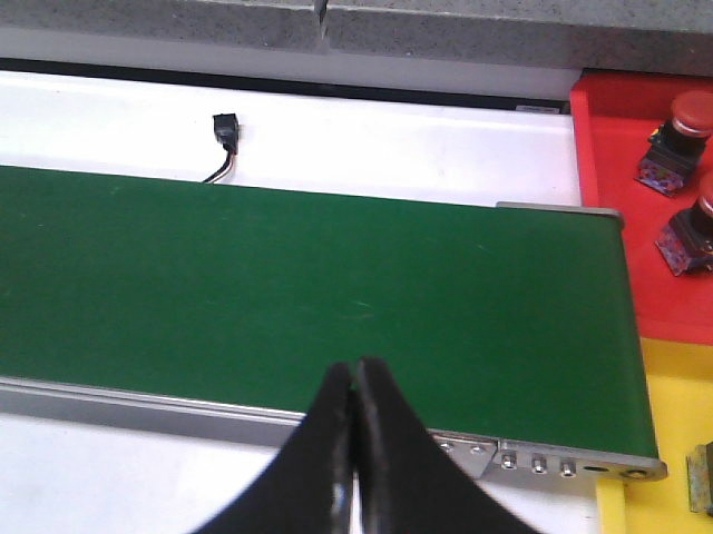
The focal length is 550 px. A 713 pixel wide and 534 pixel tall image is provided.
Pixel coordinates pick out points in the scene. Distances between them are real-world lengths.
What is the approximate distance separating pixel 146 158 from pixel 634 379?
40.9 centimetres

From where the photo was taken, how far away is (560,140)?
0.47 meters

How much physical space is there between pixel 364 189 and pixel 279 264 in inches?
5.69

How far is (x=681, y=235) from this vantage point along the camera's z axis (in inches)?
14.85

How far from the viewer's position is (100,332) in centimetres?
31.3

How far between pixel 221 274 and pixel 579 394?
0.21m

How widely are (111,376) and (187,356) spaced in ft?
0.13

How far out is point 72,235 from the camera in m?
0.35

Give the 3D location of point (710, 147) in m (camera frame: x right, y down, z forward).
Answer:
(0.298, -0.089, 0.461)

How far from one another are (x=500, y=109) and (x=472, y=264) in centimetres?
23.1

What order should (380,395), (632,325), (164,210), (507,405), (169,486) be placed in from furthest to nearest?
(164,210) > (169,486) > (632,325) > (507,405) > (380,395)

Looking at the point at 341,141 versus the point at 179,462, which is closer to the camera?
the point at 179,462

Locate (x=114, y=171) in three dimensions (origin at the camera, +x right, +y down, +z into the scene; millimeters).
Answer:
(-206, -71, 476)

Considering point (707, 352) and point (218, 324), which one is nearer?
point (218, 324)

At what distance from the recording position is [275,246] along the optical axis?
1.118 ft

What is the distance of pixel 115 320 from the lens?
31.6 centimetres

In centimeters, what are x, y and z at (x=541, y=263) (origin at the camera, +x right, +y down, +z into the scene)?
(11.2, 0.5, 32.6)

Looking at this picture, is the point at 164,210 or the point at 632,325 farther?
the point at 164,210

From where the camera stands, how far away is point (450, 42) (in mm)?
445

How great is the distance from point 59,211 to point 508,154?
347 mm

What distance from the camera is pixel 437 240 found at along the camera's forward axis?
33.8 cm

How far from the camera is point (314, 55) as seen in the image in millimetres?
486

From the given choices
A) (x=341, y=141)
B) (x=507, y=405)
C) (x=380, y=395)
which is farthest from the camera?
(x=341, y=141)
